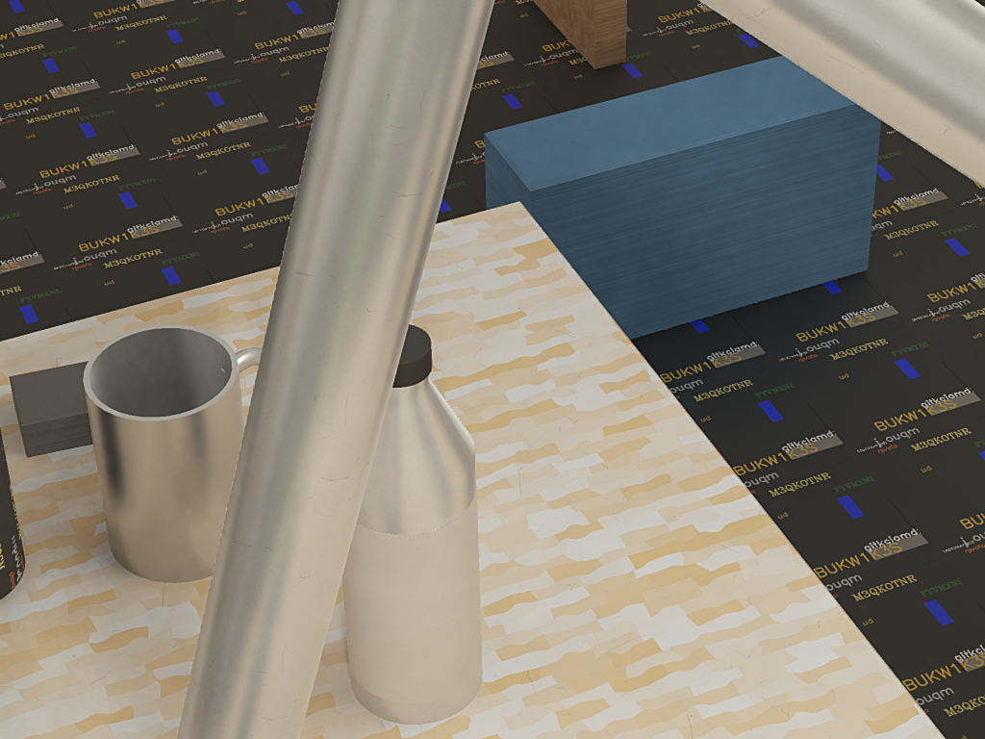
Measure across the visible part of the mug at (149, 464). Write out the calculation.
True size ≈ 13.1 cm
Edges: (127, 569), (180, 325)
Size in pixels = √((180 − 127)² + (569 − 325)²) = 250 px
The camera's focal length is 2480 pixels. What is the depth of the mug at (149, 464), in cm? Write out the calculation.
Distance = focal length × true size ÷ size in pixels = 2480 × 13.1 ÷ 250 = 130.0 cm
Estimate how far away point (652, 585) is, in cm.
128.4
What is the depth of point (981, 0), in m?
3.317
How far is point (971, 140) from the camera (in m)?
0.712
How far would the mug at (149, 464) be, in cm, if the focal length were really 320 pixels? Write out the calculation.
Distance = focal length × true size ÷ size in pixels = 320 × 13.1 ÷ 250 = 16.8 cm
